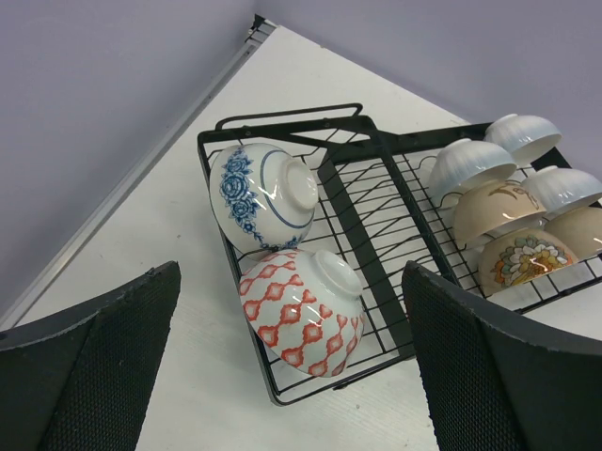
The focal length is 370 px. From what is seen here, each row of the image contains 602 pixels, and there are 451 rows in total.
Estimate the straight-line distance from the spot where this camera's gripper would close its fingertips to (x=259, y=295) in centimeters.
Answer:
13.6

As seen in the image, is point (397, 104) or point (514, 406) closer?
point (514, 406)

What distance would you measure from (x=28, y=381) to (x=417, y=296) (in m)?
0.11

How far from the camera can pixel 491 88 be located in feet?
2.09

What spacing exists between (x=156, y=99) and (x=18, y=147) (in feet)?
0.69

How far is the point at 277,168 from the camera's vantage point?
31.4cm

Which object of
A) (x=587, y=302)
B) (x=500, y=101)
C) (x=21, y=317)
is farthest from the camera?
(x=500, y=101)

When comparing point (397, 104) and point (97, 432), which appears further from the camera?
point (397, 104)

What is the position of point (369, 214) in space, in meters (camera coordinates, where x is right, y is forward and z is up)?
(0.088, 0.520, 0.019)

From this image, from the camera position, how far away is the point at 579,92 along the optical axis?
0.59m

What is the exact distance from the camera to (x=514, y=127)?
0.54m

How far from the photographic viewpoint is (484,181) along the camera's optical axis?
468mm

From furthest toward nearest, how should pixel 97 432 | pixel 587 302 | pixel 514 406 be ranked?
pixel 587 302
pixel 97 432
pixel 514 406

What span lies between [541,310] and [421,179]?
0.25 metres

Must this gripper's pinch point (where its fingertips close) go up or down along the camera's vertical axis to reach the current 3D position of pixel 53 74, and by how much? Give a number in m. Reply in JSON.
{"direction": "up", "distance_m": 0.159}

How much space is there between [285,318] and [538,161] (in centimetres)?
57.6

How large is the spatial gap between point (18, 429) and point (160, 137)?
0.52 m

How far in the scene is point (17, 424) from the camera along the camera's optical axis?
0.221 feet

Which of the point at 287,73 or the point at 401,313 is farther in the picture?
the point at 287,73

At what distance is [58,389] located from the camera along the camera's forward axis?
0.08 m

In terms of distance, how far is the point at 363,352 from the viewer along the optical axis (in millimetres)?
430

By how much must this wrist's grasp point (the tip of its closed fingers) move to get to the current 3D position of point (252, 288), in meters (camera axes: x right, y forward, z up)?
(-0.034, 0.137, -0.023)

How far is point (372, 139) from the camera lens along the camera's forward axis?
43.6 cm

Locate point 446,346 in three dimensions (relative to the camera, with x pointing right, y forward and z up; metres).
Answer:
(0.040, 0.105, -0.034)

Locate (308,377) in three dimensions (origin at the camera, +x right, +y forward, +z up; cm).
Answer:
(0.1, 40.4, -16.5)

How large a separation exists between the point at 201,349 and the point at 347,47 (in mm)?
575

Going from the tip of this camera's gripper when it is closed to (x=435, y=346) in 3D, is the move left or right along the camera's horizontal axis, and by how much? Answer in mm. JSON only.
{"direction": "right", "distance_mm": 48}
